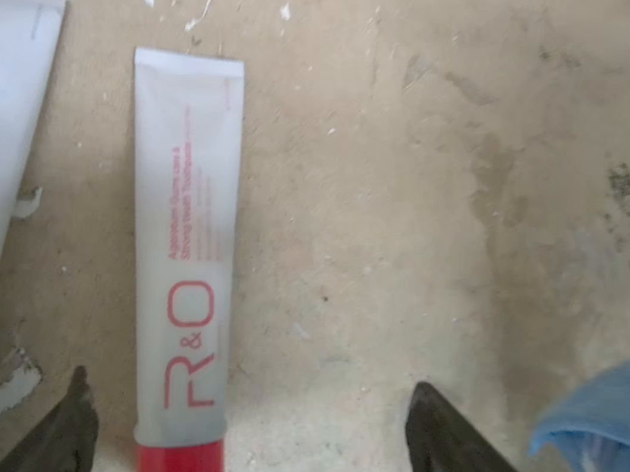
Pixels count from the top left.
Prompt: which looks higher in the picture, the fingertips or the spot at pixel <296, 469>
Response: The fingertips are higher in the picture.

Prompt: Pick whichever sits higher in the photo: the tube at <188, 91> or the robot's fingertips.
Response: The tube at <188, 91> is higher in the photo.

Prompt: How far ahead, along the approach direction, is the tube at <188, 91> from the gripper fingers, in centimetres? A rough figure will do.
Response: About 11 centimetres.

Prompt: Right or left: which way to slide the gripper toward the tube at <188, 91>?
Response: From what I can see, left.

